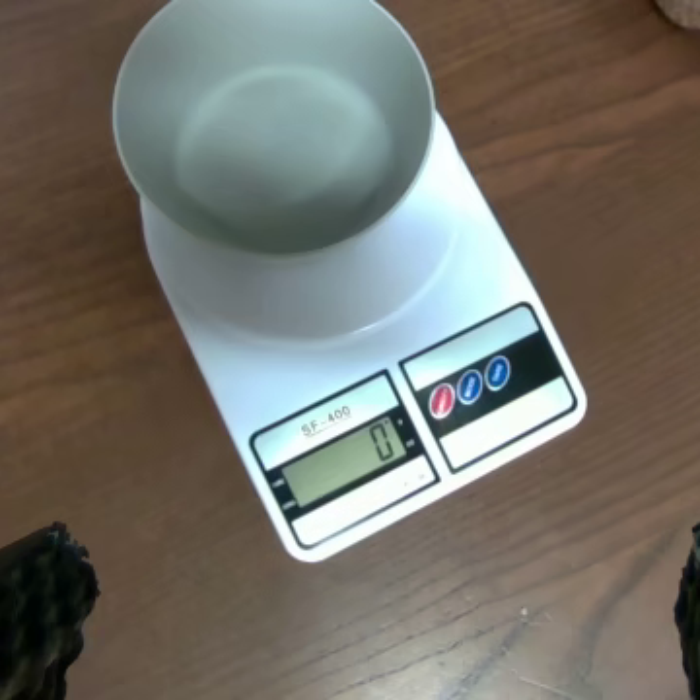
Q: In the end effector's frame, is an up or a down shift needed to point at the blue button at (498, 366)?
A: down
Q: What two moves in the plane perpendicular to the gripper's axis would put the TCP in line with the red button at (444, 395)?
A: right by 2.5 cm / down by 7.1 cm
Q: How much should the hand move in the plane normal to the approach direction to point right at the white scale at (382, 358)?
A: left by 0.3 cm / down by 5.5 cm
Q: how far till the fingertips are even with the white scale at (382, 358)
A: 18.1 cm
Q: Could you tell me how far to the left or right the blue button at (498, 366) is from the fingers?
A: right by 5.0 cm
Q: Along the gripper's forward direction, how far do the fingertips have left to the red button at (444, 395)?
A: 17.6 cm
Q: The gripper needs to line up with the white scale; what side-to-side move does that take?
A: left by 0.3 cm
